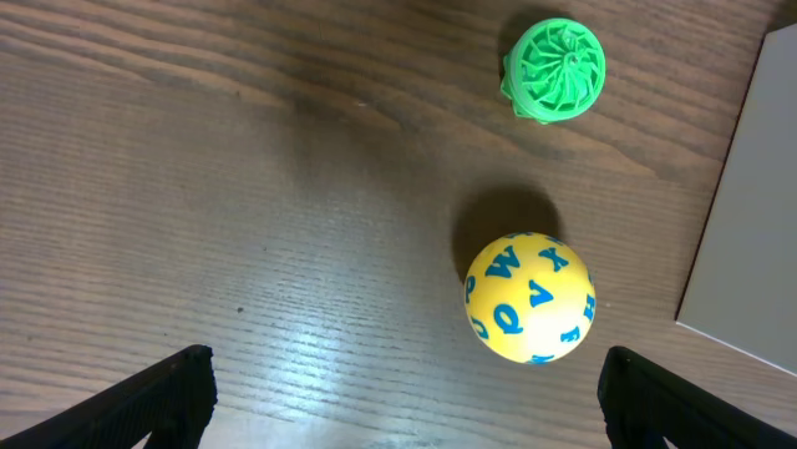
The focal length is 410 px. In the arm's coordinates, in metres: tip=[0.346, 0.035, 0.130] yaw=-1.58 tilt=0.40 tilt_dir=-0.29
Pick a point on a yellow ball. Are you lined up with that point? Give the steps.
Yellow ball: at (529, 291)
Where the gripper would land: (371, 266)
Error right in the picture: about 0.068 m
Error up in the picture: about -0.001 m
Picture right, in the arm's axes = (cos(yaw), sin(yaw)) = (cos(-1.58), sin(-1.58)) = (-0.009, -1.000)
Picture up, in the arm's axes = (-sin(yaw), cos(yaw)) = (1.000, -0.009)
Move = error right * picture right + error up * picture up = 0.068 * (-0.009, -1.000) + (-0.001) * (1.000, -0.009) = (-0.002, -0.068) m
New position = tip + move = (0.346, 0.035) + (-0.002, -0.068) = (0.344, -0.033) m
Length of the move = sqrt((-0.002)^2 + (-0.068)^2) = 0.068 m
Lined up (within 0.02 m)? 0.068 >= 0.02, so no
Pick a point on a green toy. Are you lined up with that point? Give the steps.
Green toy: at (554, 62)
Where the gripper would land: (371, 266)
Error right in the picture: about 0.091 m
Error up in the picture: about 0.110 m
Picture right, in the arm's axes = (cos(yaw), sin(yaw)) = (cos(-1.58), sin(-1.58)) = (-0.009, -1.000)
Picture up, in the arm's axes = (-sin(yaw), cos(yaw)) = (1.000, -0.009)
Move = error right * picture right + error up * picture up = 0.091 * (-0.009, -1.000) + 0.110 * (1.000, -0.009) = (0.109, -0.092) m
New position = tip + move = (0.346, 0.035) + (0.109, -0.092) = (0.455, -0.057) m
Length of the move = sqrt(0.109^2 + (-0.092)^2) = 0.143 m
Lined up (within 0.02 m)? 0.143 >= 0.02, so no
